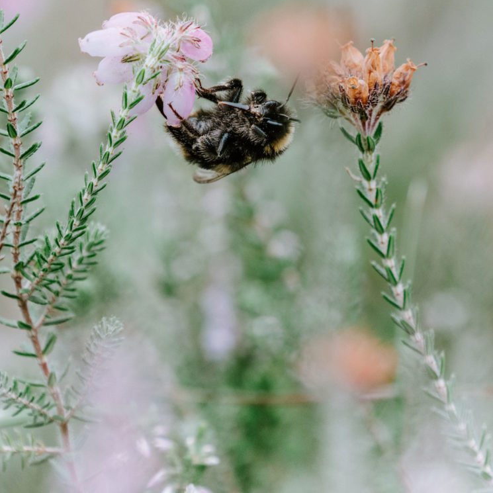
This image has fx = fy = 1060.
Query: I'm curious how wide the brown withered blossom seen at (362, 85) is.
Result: 0.5 inches
